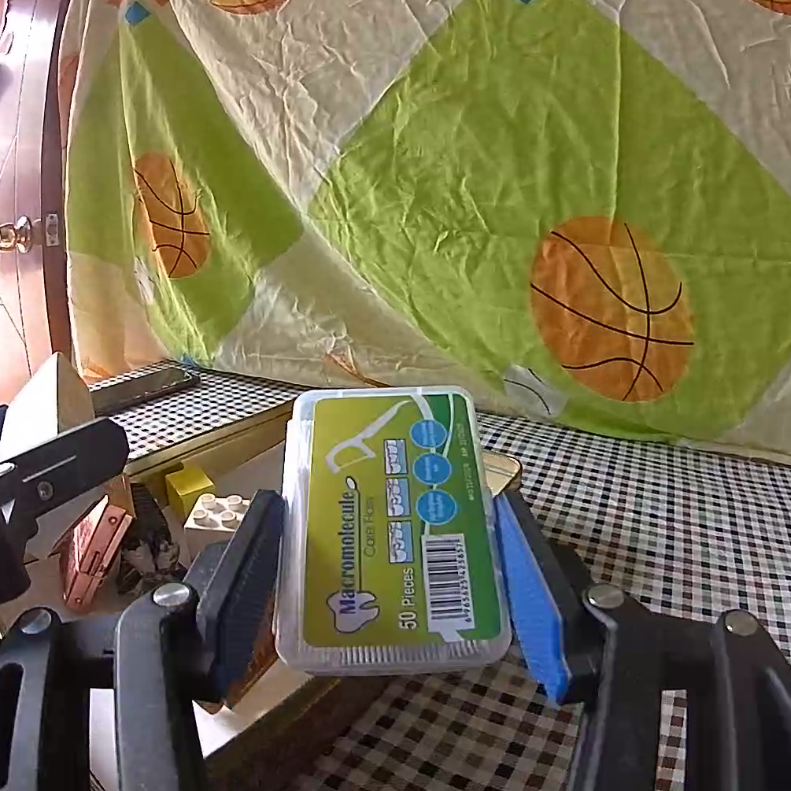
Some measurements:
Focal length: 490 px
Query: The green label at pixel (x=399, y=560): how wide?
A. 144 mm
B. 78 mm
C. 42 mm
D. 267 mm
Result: C
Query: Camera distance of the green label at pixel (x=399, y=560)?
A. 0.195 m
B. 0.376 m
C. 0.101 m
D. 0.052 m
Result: C
